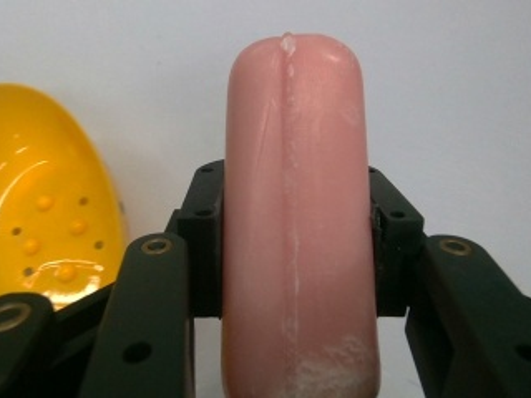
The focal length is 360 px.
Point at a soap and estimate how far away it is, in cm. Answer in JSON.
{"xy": [299, 350], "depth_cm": 6.9}
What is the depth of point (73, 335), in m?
0.07
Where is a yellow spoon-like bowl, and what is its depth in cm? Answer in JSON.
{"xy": [19, 224], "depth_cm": 16.4}
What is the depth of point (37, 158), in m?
0.17
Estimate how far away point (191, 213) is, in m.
0.08
